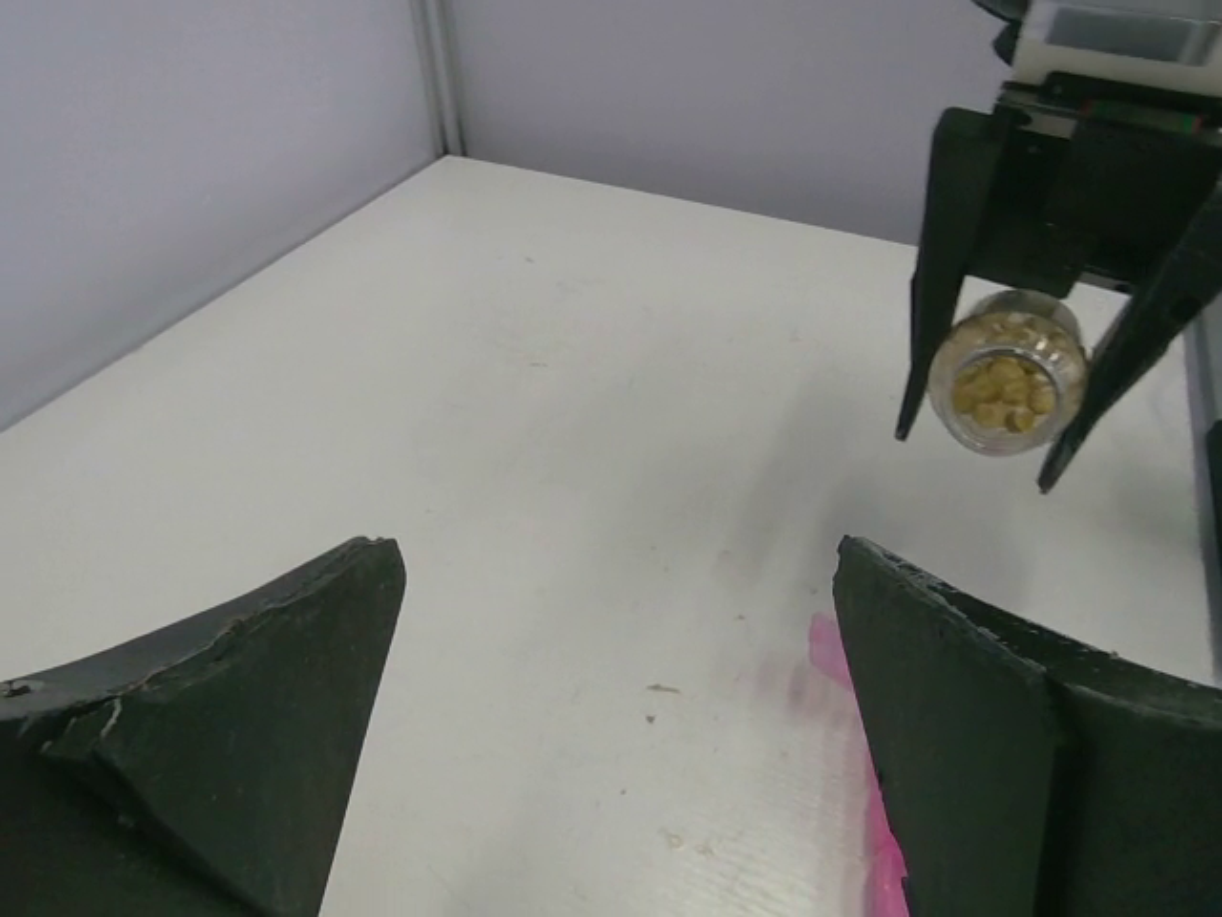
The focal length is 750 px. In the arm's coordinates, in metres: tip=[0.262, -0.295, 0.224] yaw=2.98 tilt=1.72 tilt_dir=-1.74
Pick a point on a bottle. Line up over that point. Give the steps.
Bottle: at (1012, 373)
Going straight down, the gripper lands at: (628, 908)
Offset right in the picture ≈ 0.126 m
Offset up in the picture ≈ 0.101 m
Picture right, in the arm's axes = (cos(yaw), sin(yaw)) = (cos(2.98), sin(2.98)) = (-0.987, 0.161)
Picture up, in the arm's axes = (-sin(yaw), cos(yaw)) = (-0.161, -0.987)
Move = offset right · picture right + offset up · picture up = 0.126 · (-0.987, 0.161) + 0.101 · (-0.161, -0.987) = (-0.141, -0.079) m
New position = tip + move = (0.262, -0.295) + (-0.141, -0.079) = (0.121, -0.374) m
Distance to move = √((-0.141)² + (-0.079)²) = 0.162 m
Lined up to begin with (within 0.02 m)? 0.162 ≥ 0.02, so no
